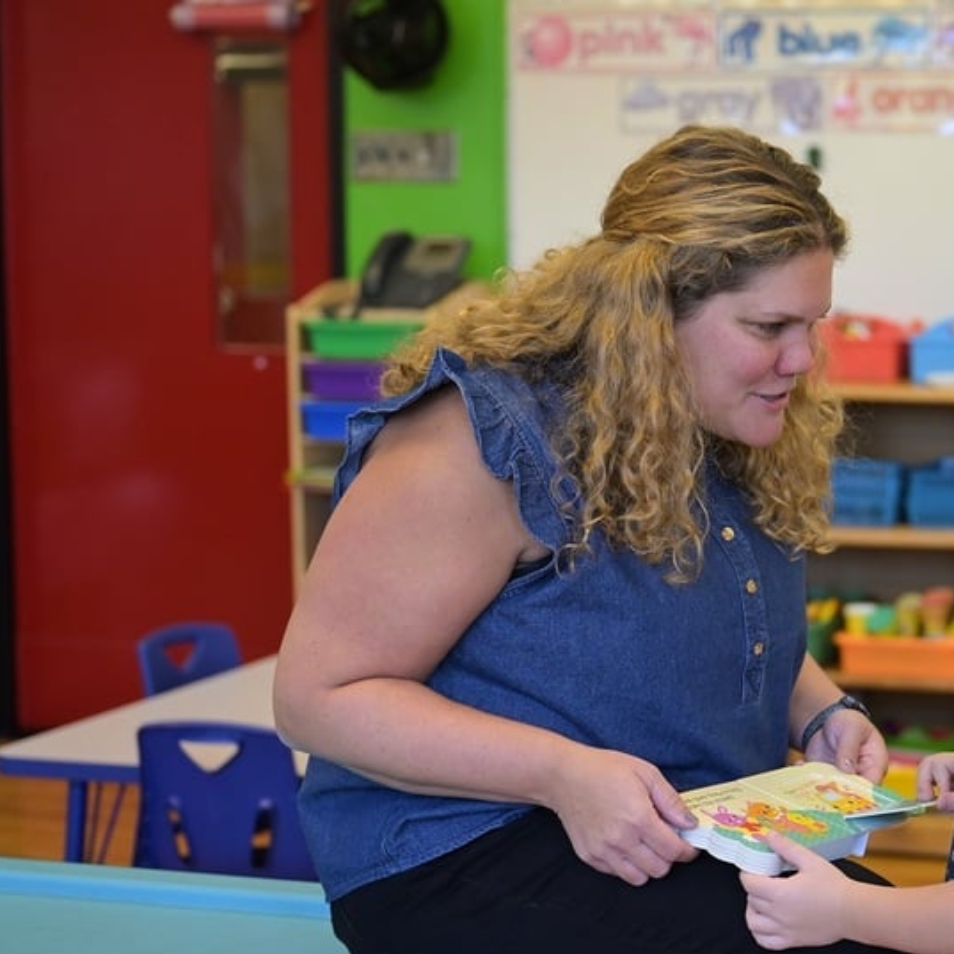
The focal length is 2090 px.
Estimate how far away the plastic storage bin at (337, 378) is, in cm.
493.4
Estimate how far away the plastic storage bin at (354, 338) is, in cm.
494.1
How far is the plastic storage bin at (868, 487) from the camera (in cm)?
484.4
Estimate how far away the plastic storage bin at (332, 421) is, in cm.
491.8
